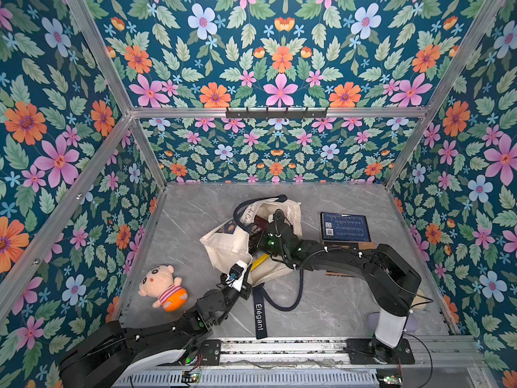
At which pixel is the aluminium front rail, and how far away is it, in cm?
(432, 361), 69.6 cm
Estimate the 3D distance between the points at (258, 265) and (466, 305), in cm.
73.1
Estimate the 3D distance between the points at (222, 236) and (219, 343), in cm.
34.6
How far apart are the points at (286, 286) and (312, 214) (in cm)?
36.8
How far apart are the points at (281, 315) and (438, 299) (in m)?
0.618
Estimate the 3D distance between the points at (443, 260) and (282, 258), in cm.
67.3
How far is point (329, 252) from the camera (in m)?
0.609
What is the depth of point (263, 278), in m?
0.824
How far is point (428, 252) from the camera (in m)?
0.986
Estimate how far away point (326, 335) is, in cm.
78.7
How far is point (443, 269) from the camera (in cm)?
91.3
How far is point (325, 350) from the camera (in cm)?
76.3
